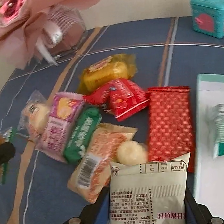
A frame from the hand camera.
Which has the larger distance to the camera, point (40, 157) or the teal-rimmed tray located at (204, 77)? Point (40, 157)
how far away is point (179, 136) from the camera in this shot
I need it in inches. 6.9 inches
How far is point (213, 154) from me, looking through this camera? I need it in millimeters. 141 millimeters
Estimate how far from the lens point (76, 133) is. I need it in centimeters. 20.0 centimeters
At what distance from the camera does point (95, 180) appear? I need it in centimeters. 16.3 centimeters
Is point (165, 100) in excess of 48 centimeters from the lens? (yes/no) No
